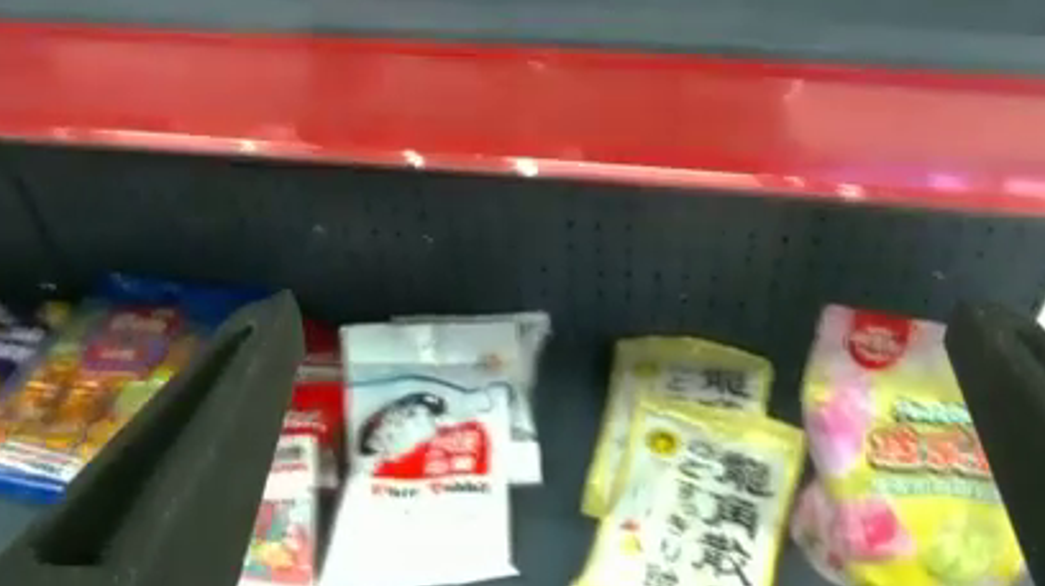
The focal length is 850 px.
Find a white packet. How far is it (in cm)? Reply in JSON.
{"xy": [423, 525], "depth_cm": 61.5}
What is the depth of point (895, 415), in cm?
52.2
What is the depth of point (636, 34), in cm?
27.3
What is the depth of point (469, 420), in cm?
65.4
